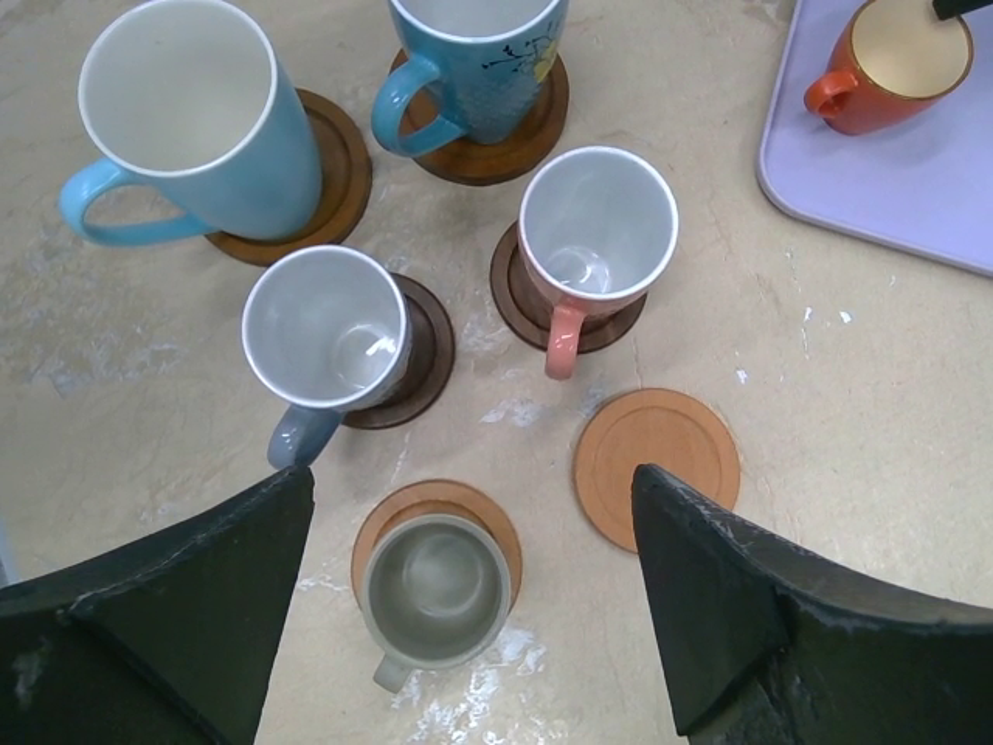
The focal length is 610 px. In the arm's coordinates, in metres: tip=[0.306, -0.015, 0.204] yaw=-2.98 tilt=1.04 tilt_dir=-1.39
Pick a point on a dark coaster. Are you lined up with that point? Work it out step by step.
Dark coaster: pixel (432, 337)
Spot straight below the gripper: (493, 493)
Gap right in the image: about -0.034 m
Gap up in the image: about 0.085 m
Image right, in the arm's axes = (cos(yaw), sin(yaw)) = (cos(-2.98), sin(-2.98)) = (-0.987, -0.161)
Image up, in the arm's axes = (-sin(yaw), cos(yaw)) = (0.161, -0.987)
Move = gap right * image right + gap up * image up = -0.034 * (-0.987, -0.161) + 0.085 * (0.161, -0.987) = (0.047, -0.078) m
Goal = tip + move = (0.306, -0.015) + (0.047, -0.078) = (0.353, -0.093) m
Length of the move = sqrt(0.047^2 + (-0.078)^2) = 0.091 m
Lined up (within 0.02 m)? 0.091 >= 0.02, so no
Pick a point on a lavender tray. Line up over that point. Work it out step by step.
Lavender tray: pixel (908, 187)
Spot straight below the gripper: (493, 493)
Gap right in the image: about 0.247 m
Gap up in the image: about 0.179 m
Image right, in the arm's axes = (cos(yaw), sin(yaw)) = (cos(-2.98), sin(-2.98)) = (-0.987, -0.161)
Image up, in the arm's axes = (-sin(yaw), cos(yaw)) = (0.161, -0.987)
Move = gap right * image right + gap up * image up = 0.247 * (-0.987, -0.161) + 0.179 * (0.161, -0.987) = (-0.215, -0.216) m
Goal = tip + move = (0.306, -0.015) + (-0.215, -0.216) = (0.091, -0.231) m
Length of the move = sqrt((-0.215)^2 + (-0.216)^2) = 0.305 m
Lined up before moving (within 0.02 m)? 0.305 >= 0.02, so no
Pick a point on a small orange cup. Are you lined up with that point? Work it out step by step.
Small orange cup: pixel (897, 61)
Spot straight below the gripper: (493, 493)
Gap right in the image: about 0.212 m
Gap up in the image: about 0.221 m
Image right, in the arm's axes = (cos(yaw), sin(yaw)) = (cos(-2.98), sin(-2.98)) = (-0.987, -0.161)
Image up, in the arm's axes = (-sin(yaw), cos(yaw)) = (0.161, -0.987)
Move = gap right * image right + gap up * image up = 0.212 * (-0.987, -0.161) + 0.221 * (0.161, -0.987) = (-0.174, -0.252) m
Goal = tip + move = (0.306, -0.015) + (-0.174, -0.252) = (0.132, -0.267) m
Length of the move = sqrt((-0.174)^2 + (-0.252)^2) = 0.306 m
Lined up (within 0.02 m)? 0.306 >= 0.02, so no
